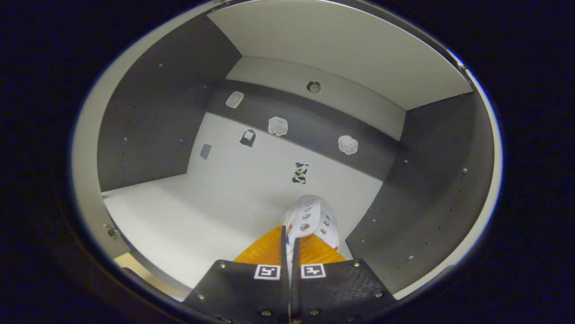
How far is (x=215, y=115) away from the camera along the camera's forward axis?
33.2 cm

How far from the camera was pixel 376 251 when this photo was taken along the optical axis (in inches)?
7.50

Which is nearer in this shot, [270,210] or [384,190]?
[384,190]

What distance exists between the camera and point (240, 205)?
349mm

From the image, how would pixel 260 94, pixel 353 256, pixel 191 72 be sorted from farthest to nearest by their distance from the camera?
pixel 260 94 → pixel 353 256 → pixel 191 72

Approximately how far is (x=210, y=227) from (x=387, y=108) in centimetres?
52.0

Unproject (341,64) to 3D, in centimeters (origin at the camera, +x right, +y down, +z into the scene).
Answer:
(12.5, -27.2, 24.6)

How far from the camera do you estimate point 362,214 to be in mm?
324

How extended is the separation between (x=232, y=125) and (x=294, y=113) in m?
0.163

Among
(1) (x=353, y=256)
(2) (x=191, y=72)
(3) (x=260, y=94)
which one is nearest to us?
(2) (x=191, y=72)

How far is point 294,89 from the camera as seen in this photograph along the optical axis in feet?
1.029

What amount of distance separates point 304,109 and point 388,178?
280mm

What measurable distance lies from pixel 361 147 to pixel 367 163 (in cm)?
4.6

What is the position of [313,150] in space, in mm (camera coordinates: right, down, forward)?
(58, -39, 328)

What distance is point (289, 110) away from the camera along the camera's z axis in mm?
323

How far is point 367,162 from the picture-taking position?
0.312 m

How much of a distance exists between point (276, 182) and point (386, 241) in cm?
28.9

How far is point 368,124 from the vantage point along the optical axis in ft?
0.994

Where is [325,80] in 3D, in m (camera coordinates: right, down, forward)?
(0.094, -0.246, 0.302)

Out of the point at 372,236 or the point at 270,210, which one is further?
the point at 270,210

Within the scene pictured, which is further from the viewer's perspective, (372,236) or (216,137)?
(216,137)

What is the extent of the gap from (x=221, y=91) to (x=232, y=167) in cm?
24.4

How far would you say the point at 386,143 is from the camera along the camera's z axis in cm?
30.0
